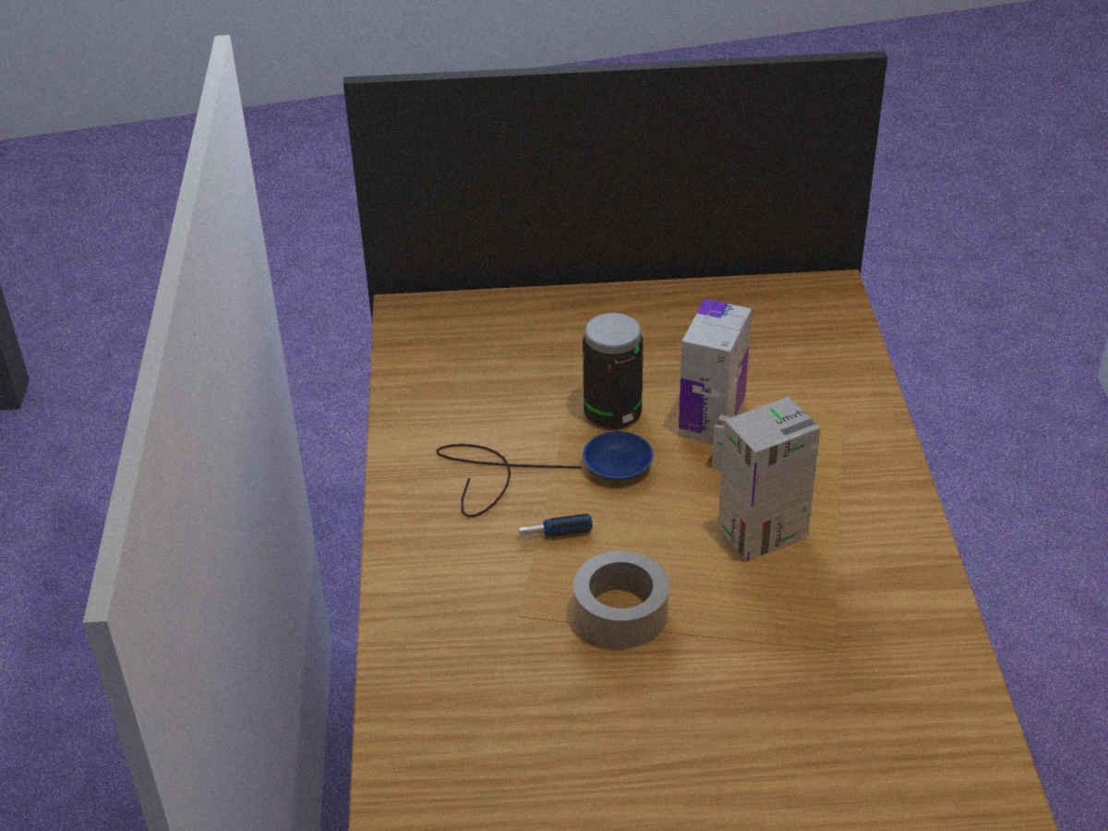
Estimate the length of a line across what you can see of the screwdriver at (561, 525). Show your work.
Real span ≈ 9.2 cm
Opposite edges: (519, 531), (591, 522)
Span in pixels = √((591 − 519)² + (531 − 522)²) = 73 px
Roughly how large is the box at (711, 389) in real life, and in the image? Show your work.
Real span ≈ 18.9 cm
Opposite edges: (708, 442), (718, 302)
Span in pixels = √((718 − 708)² + (442 − 302)²) = 140 px
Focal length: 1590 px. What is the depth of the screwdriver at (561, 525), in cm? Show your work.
Distance from the camera = focal length × real span ÷ span in pixels = 1590 × 9.2 ÷ 73 = 200.4 cm
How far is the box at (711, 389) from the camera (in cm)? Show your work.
Distance from the camera = focal length × real span ÷ span in pixels = 1590 × 18.9 ÷ 140 = 214.6 cm
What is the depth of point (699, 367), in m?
2.066
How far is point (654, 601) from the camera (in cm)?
185.8
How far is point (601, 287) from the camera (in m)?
2.422
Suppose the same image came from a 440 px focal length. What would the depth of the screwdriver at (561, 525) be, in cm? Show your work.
Distance from the camera = focal length × real span ÷ span in pixels = 440 × 9.2 ÷ 73 = 55.5 cm
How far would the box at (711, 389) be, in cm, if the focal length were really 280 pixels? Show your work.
Distance from the camera = focal length × real span ÷ span in pixels = 280 × 18.9 ÷ 140 = 37.8 cm
